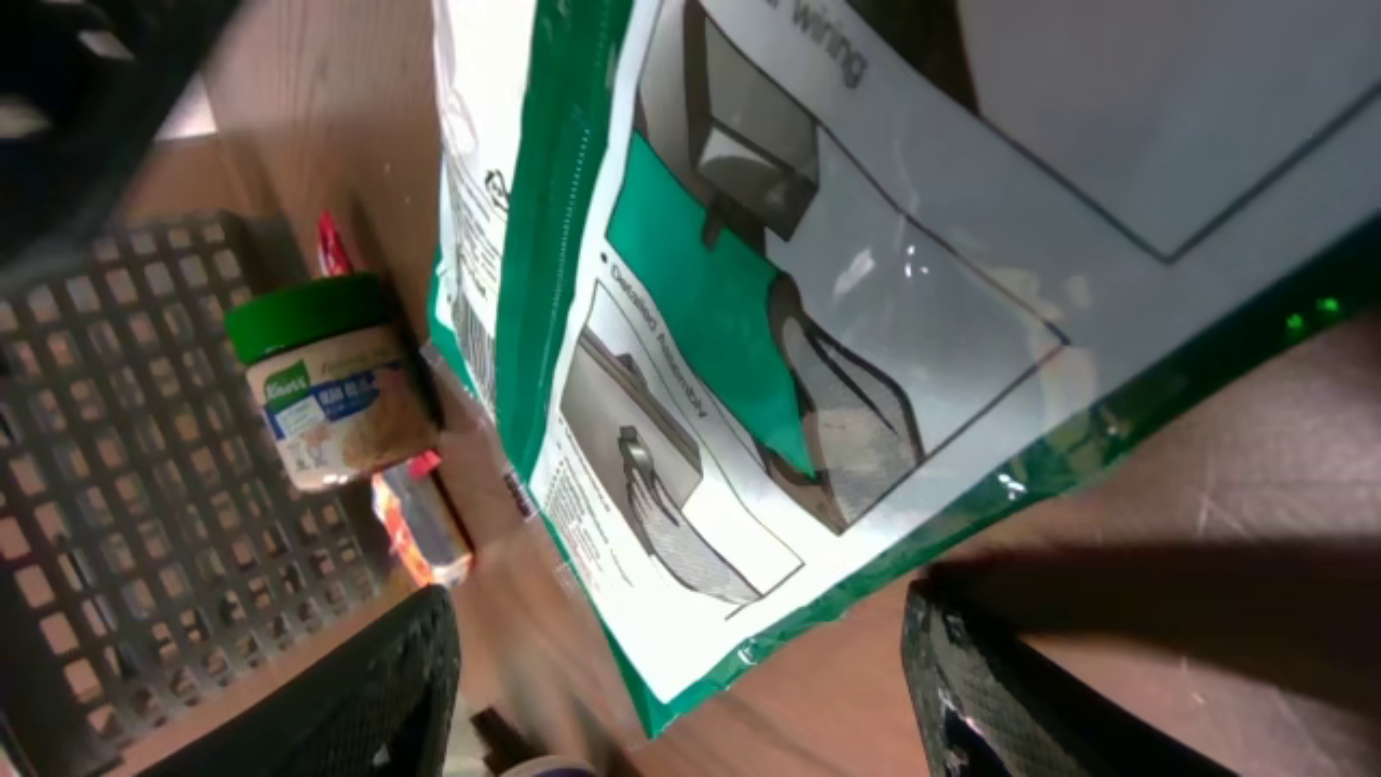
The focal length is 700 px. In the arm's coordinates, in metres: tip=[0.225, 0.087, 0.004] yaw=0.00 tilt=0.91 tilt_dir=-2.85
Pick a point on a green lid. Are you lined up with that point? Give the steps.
Green lid: pixel (324, 309)
Going straight down, the gripper lands at: (805, 554)
Gap right in the image: about -0.243 m
Gap up in the image: about -0.065 m (measured in the arm's xy plane; from this camera angle, the point appears above the landing spot)
Image right, in the arm's axes = (cos(yaw), sin(yaw)) = (cos(0.00), sin(0.00)) = (1.000, 0.000)
Image up, in the arm's axes = (-sin(yaw), cos(yaw)) = (0.000, 1.000)
Move = gap right * image right + gap up * image up = -0.243 * (1.000, 0.000) + (-0.065) * (0.000, 1.000) = (-0.243, -0.065) m
Goal = tip + move = (0.225, 0.087) + (-0.243, -0.065) = (-0.018, 0.022) m
Distance to move = sqrt((-0.243)^2 + (-0.065)^2) = 0.252 m
Lined up (within 0.02 m)? 0.252 >= 0.02, so no
